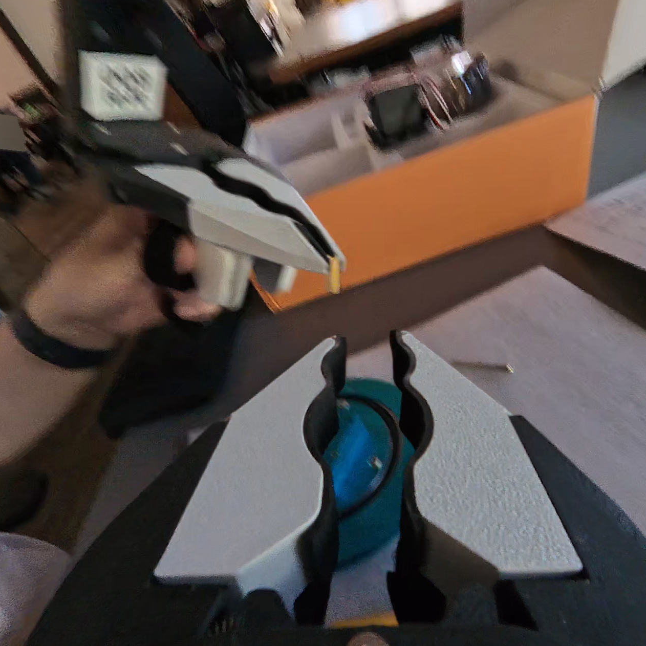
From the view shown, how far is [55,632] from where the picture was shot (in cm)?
5.7

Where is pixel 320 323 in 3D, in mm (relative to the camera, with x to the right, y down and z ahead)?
(2, 5, 348)

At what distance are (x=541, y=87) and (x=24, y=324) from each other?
17.58 inches

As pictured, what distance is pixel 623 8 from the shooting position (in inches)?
10.54

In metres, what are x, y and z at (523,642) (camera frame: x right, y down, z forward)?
(0.025, 0.040, 0.044)

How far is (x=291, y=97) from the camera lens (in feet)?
4.908

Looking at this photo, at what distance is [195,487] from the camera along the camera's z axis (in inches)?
3.08

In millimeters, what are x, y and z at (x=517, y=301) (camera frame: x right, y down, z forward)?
(138, -13, 276)

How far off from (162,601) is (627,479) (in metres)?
0.191

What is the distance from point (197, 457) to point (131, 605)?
30mm

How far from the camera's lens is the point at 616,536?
5.9cm

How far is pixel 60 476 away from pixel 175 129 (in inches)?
64.69

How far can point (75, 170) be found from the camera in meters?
5.699

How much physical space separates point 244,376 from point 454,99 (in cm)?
34.8

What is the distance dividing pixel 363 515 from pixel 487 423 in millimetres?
108

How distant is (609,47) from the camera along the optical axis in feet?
0.919

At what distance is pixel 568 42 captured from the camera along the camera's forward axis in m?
0.358

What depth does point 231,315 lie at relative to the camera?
1.274 feet
